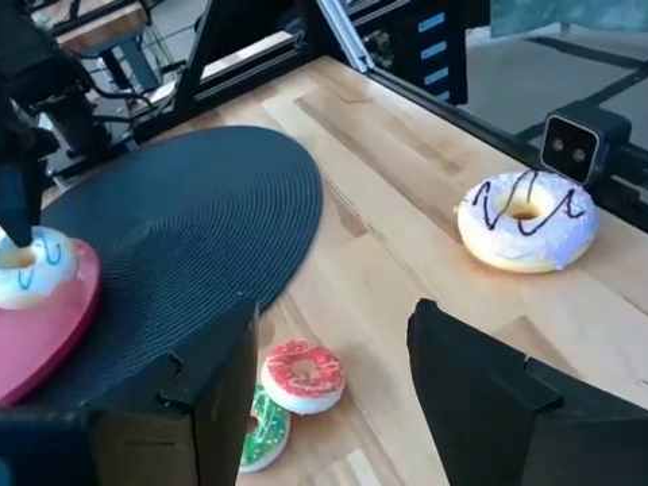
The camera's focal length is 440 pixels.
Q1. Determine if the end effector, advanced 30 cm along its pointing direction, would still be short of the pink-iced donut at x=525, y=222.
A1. Nope.

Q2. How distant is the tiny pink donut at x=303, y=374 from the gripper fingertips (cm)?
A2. 15.5 cm.

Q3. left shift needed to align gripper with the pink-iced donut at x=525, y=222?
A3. Nope.

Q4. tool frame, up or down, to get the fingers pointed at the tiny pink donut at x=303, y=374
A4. Down.

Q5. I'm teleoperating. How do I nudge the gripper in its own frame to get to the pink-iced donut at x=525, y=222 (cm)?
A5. 13.5 cm to the right; 2.5 cm down; 17.4 cm forward.

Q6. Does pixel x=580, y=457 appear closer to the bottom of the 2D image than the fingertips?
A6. Yep.

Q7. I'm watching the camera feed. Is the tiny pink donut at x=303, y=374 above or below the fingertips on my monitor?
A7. Below.

